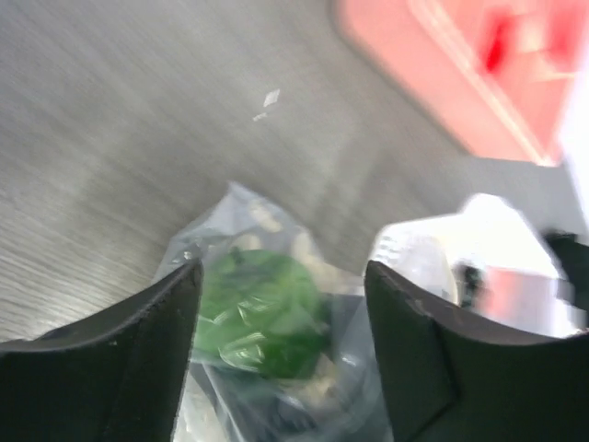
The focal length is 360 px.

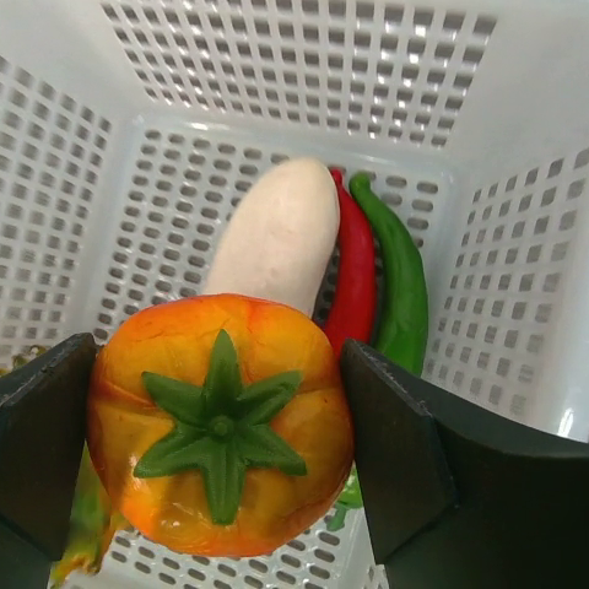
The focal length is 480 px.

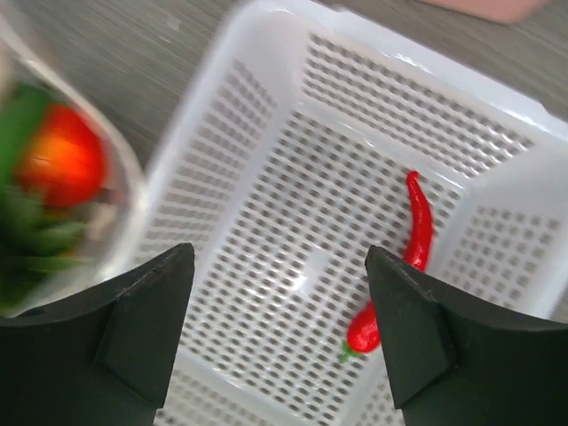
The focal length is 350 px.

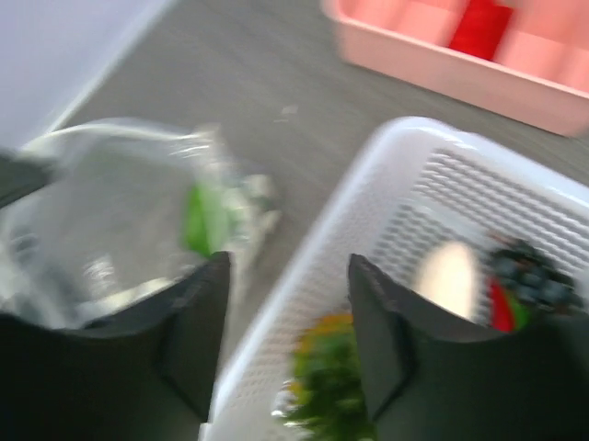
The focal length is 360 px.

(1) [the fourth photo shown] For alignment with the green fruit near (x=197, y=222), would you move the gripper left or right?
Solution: Left
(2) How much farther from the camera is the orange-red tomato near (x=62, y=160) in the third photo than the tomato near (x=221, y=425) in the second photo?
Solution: 131 millimeters
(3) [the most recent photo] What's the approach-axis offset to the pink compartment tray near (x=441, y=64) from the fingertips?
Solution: 268 millimeters
